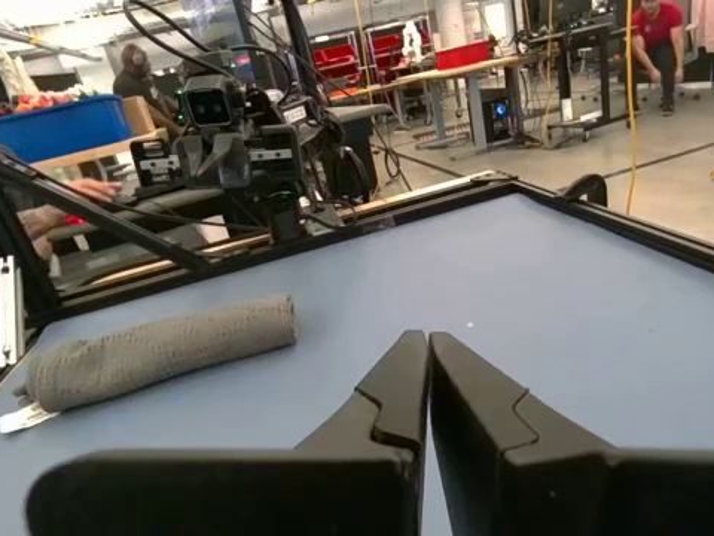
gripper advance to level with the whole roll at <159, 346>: 281 millimeters.
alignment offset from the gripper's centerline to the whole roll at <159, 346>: 203 millimeters to the left, 158 millimeters down.
